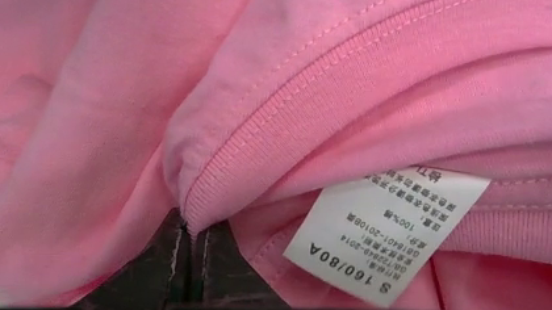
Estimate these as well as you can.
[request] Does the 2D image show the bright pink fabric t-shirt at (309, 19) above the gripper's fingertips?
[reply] yes
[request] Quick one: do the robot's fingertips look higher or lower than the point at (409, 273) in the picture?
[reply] higher
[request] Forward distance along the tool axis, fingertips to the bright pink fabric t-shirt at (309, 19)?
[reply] ~0.012 m
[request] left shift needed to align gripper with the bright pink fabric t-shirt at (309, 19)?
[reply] no
